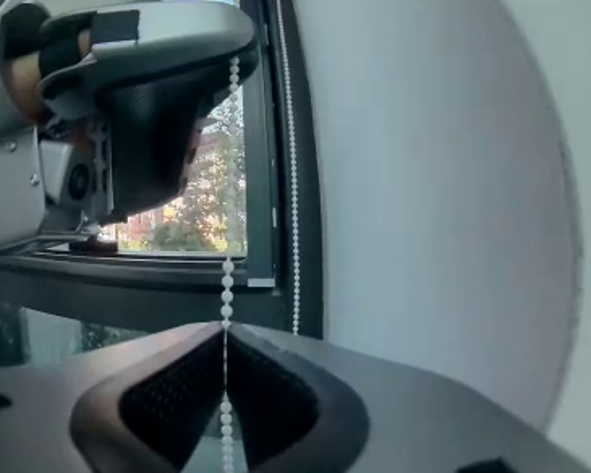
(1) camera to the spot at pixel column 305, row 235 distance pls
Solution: Approximately 10.3 in.
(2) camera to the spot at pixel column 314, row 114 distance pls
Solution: Approximately 10.5 in.
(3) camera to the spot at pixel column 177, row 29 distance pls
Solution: Approximately 2.9 in.
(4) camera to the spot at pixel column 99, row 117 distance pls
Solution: Approximately 3.6 in.
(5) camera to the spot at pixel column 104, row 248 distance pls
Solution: Approximately 14.2 in.
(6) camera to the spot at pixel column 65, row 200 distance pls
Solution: Approximately 2.9 in.
